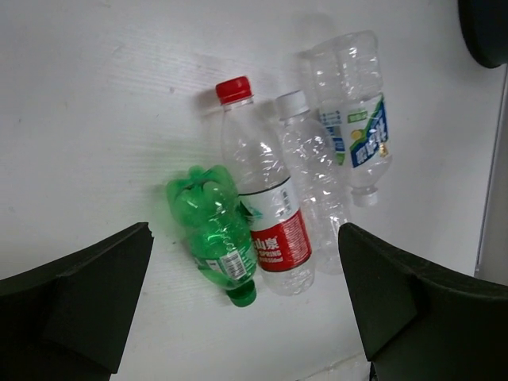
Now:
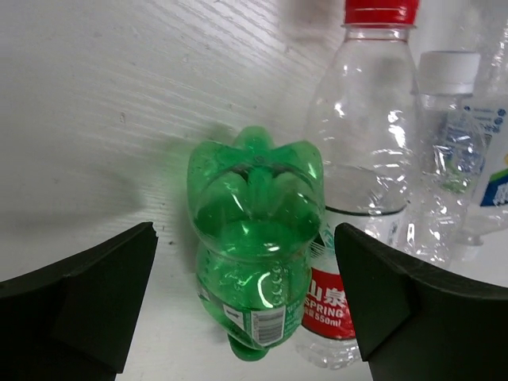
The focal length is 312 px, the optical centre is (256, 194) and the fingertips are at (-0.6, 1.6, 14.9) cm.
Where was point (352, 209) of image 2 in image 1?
[258, 190]
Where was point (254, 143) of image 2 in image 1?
[194, 173]
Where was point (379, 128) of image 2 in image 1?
[255, 146]
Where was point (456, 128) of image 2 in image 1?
[305, 131]
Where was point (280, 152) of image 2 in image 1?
[205, 173]
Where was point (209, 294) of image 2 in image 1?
[198, 259]
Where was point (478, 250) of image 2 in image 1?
[376, 194]
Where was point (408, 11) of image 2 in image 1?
[246, 91]
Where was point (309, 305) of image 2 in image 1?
[262, 255]
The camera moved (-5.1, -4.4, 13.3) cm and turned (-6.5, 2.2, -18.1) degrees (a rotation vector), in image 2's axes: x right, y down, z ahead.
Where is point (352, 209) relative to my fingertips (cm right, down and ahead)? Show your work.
Same point in image 1: (258, 190)
Lens distortion: small
Corrected for the turn = (258, 190) rotated by (6.5, -2.2, 18.1) degrees = (253, 154)
Parallax in x = 253 - 352 = -99 px
Pixels from centre = 253 - 256 = -3 px
Depth = (focal length * move right - pixels from centre * move ahead) / parallax = (312 * (-5.1) - (-3) * 13.3) / (-99) = (-1591.2 - (-39.9)) / (-99) = -1551.3 / (-99) = 15.7 cm
Right of the camera = (x - centre x) * depth / focal length = (352 - 256) * 15.7 / 312 = 4.8 cm
Down from the camera = (y - centre y) * depth / focal length = (209 - 194) * 15.7 / 312 = 0.8 cm
From the fingertips = (right, down, depth) - fingertips = (4.8, 0.8, 15.7) - (-0.6, 1.6, 14.9) = (5.4, -0.8, 0.8) cm
Between the fingers? no
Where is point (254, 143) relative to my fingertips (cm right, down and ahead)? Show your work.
Same point in image 1: (194, 173)
Lens distortion: small
Corrected for the turn = (194, 173) rotated by (6.5, -2.2, 18.1) degrees = (196, 117)
Parallax in x = 196 - 254 = -58 px
Pixels from centre = 196 - 256 = -60 px
Depth = (focal length * move right - pixels from centre * move ahead) / parallax = (312 * (-5.1) - (-60) * 13.3) / (-58) = (-1591.2 - (-798)) / (-58) = -793.2 / (-58) = 13.7 cm
Right of the camera = (x - centre x) * depth / focal length = (254 - 256) * 13.7 / 312 = -0.1 cm
Down from the camera = (y - centre y) * depth / focal length = (143 - 194) * 13.7 / 312 = -2.2 cm
From the fingertips = (right, down, depth) - fingertips = (-0.1, -2.2, 13.7) - (-0.6, 1.6, 14.9) = (0.5, -3.8, -1.2) cm
Between the fingers? no
